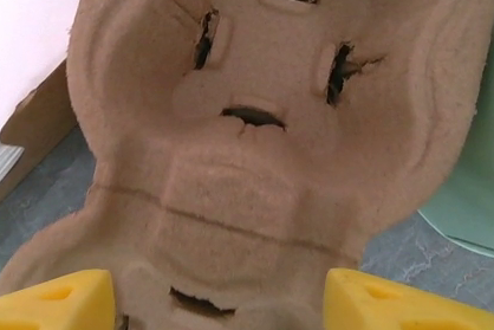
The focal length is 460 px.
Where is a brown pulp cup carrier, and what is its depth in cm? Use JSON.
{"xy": [283, 49], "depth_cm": 15.7}
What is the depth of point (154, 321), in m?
0.151
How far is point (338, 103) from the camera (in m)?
0.154
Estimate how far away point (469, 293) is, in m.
0.193
